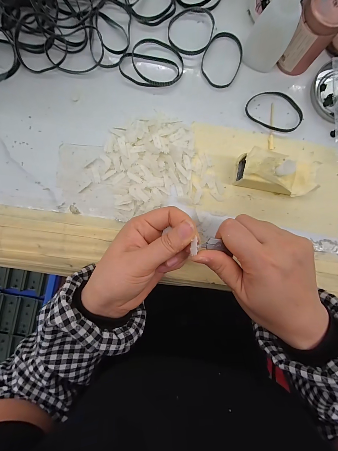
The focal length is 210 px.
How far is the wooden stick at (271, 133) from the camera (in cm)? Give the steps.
Edge pixels: (271, 103), (271, 150)
Actual size ≈ 5.9 cm
Apparent size = 150 - 103 = 47 px
Depth = focal length * actual size / apparent size = 210 * 5.9 / 47 = 26.4 cm
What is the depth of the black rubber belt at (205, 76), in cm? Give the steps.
Edge pixels: (222, 31), (222, 89)
Actual size ≈ 7.1 cm
Apparent size = 89 - 31 = 58 px
Depth = focal length * actual size / apparent size = 210 * 7.1 / 58 = 25.7 cm
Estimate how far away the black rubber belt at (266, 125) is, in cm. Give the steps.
Edge pixels: (244, 111), (302, 111)
Actual size ≈ 7.1 cm
Apparent size = 302 - 244 = 58 px
Depth = focal length * actual size / apparent size = 210 * 7.1 / 58 = 25.7 cm
